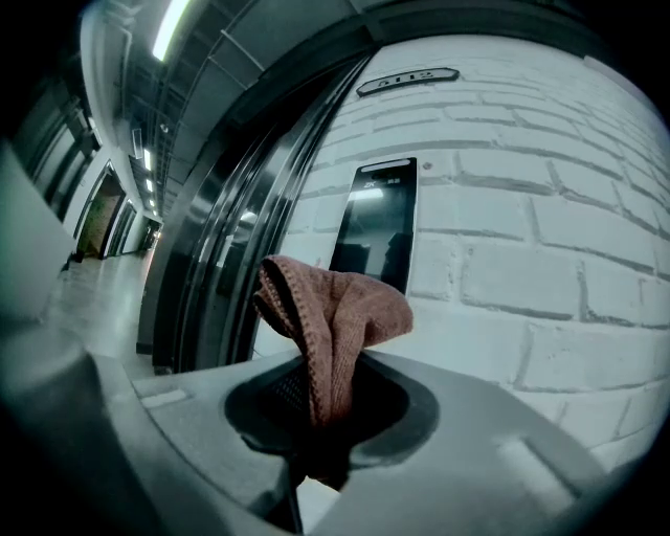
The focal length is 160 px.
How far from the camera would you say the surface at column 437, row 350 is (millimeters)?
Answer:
Roughly 105mm from the viewpoint.
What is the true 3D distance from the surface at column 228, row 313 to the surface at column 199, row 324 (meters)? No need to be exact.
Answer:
I'd say 1.01m.
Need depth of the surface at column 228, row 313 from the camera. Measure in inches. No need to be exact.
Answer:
Roughly 8in from the viewpoint.
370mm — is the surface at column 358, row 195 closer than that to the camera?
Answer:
Yes
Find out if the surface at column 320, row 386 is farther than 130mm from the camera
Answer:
No
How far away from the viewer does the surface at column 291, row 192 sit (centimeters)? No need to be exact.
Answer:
24cm from the camera.
